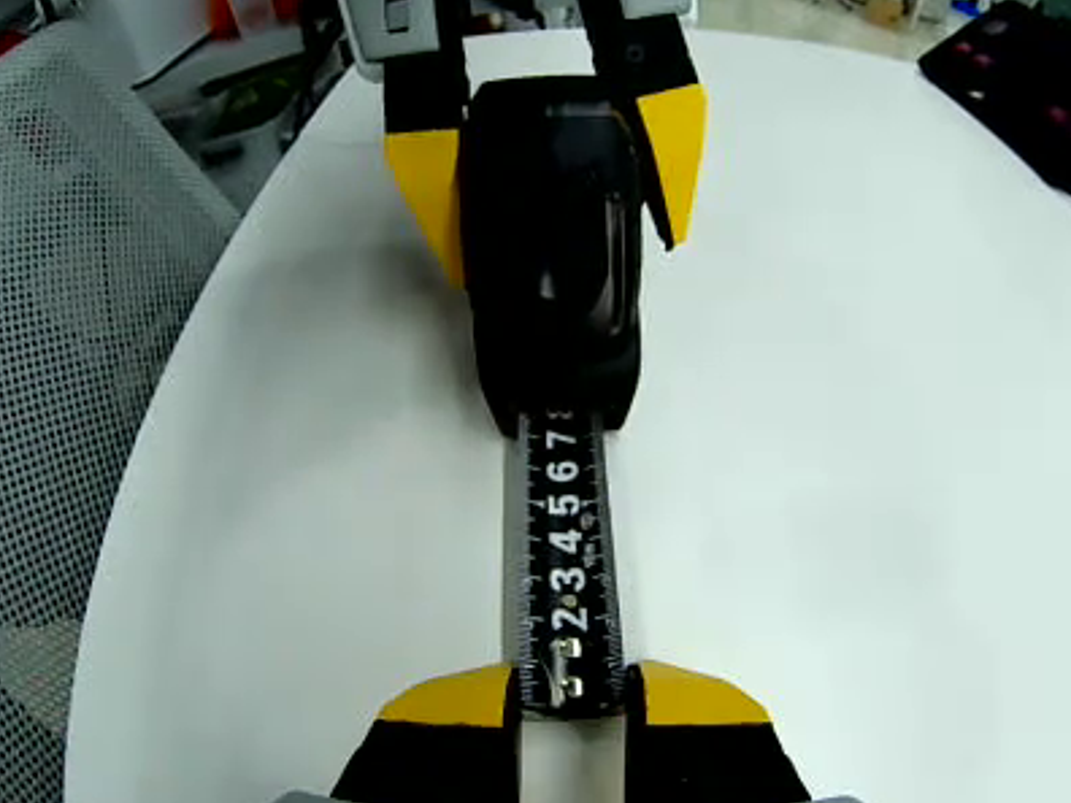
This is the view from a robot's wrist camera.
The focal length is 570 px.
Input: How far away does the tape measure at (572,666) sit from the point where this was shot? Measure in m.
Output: 0.113
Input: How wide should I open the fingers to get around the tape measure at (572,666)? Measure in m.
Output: 0.022
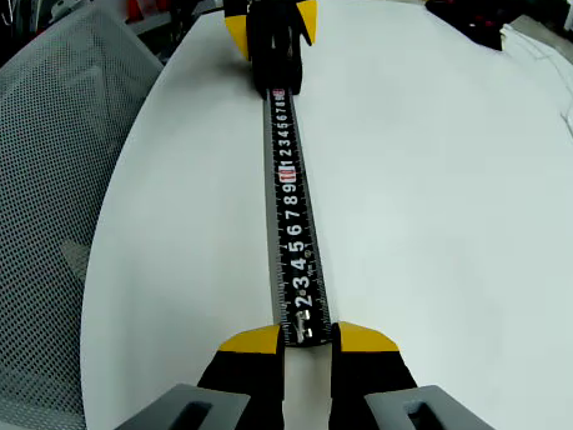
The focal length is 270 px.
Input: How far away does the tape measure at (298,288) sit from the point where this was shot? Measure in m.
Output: 0.127
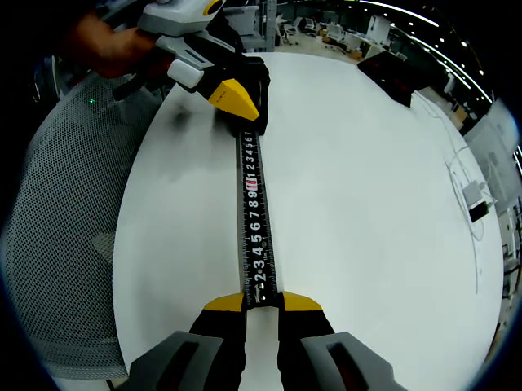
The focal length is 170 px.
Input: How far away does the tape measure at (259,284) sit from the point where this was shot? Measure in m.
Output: 0.108
